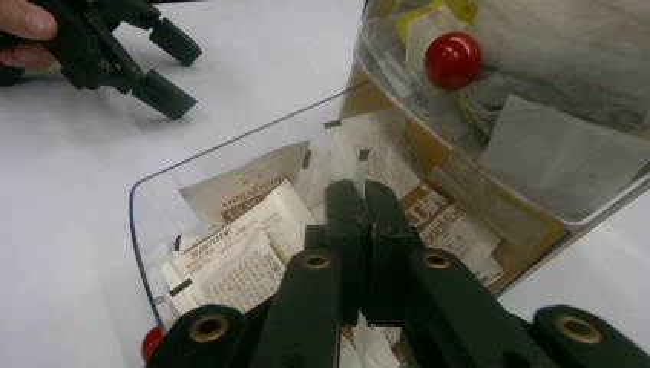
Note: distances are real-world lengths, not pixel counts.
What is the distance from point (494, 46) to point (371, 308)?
0.274 ft

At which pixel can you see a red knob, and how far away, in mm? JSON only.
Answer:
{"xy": [451, 60], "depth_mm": 98}

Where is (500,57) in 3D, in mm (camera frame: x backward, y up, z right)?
(-99, 38, 53)

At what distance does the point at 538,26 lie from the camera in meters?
0.090

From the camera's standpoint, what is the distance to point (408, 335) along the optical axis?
74 mm

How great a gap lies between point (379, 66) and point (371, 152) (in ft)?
0.164

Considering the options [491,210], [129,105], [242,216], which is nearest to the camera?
[242,216]

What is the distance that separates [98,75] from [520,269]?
0.832ft

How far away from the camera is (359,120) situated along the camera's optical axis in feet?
0.605

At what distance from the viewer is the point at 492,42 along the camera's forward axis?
0.099 metres

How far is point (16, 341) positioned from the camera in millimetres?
151

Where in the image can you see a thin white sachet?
(361,169)

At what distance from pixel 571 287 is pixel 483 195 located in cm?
11.9

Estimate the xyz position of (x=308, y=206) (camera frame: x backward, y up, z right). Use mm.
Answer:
(-163, -11, -8)

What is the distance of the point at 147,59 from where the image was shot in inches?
11.89

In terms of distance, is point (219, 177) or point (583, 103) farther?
point (219, 177)

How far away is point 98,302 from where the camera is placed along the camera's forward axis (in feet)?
0.547

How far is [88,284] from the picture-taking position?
17.1cm

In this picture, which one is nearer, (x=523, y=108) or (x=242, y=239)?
(x=523, y=108)
